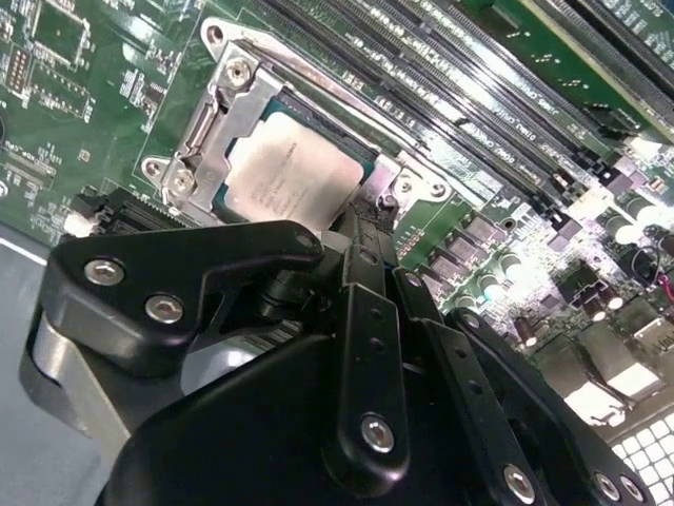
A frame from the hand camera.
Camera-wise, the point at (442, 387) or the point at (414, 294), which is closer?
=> The point at (442, 387) is nearer.
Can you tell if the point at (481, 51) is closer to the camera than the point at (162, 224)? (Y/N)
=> Y
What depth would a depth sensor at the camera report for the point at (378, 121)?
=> It's 14.5 centimeters away.
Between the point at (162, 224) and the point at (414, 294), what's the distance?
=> 10.8 centimeters
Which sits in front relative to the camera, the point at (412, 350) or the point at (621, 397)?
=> Should be the point at (412, 350).
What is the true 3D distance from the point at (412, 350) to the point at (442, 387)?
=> Estimated: 1.8 centimeters.
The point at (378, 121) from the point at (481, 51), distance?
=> 3.9 centimeters
